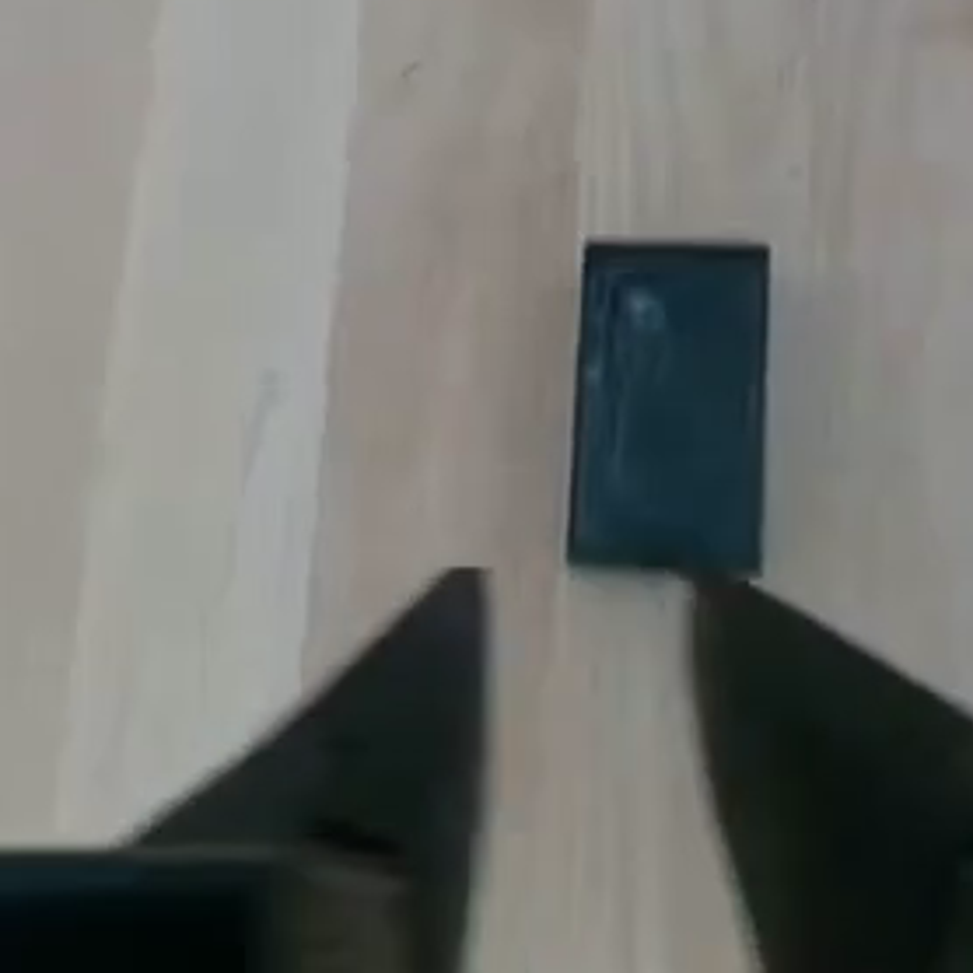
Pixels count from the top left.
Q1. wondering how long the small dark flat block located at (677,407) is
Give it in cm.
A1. Approximately 6 centimeters

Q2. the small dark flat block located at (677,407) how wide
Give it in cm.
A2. Approximately 3 centimeters

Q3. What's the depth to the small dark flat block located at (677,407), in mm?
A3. Approximately 197 millimeters

